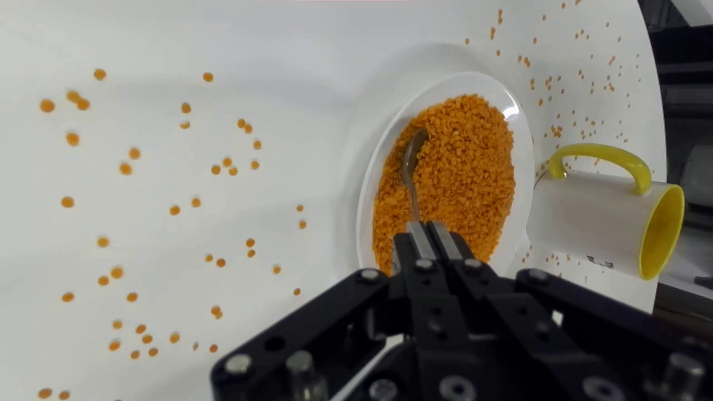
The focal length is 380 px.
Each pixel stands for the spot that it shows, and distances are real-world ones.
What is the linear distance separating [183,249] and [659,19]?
616 millimetres

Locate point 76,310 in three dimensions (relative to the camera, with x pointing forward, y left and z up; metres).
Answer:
(0.166, 0.120, -0.048)

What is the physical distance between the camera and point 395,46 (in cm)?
23.5

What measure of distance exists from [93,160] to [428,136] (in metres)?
0.185

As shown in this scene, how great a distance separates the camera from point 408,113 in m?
0.234

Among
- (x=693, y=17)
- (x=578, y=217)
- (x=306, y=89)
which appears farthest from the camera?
(x=693, y=17)

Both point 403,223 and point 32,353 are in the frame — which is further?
point 403,223

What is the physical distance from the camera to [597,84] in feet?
1.284

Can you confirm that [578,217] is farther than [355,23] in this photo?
Yes

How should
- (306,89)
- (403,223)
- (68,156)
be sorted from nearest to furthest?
(68,156)
(306,89)
(403,223)

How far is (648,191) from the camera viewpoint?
0.296 m

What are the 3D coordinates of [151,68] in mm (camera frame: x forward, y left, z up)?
(164, 86, 57)

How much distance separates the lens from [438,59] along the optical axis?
258 mm

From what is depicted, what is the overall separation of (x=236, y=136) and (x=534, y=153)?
0.277 meters

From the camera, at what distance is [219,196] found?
19.2 cm

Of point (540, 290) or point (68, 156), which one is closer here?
point (540, 290)

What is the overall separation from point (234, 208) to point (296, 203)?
0.035m

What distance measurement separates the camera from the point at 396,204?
10.00 inches

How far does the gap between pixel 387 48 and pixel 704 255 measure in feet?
5.805

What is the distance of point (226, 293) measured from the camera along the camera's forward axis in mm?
205

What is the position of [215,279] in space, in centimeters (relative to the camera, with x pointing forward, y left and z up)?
(20.0, 7.1, -4.2)

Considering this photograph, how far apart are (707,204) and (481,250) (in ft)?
6.026

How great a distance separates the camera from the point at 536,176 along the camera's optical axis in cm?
36.2
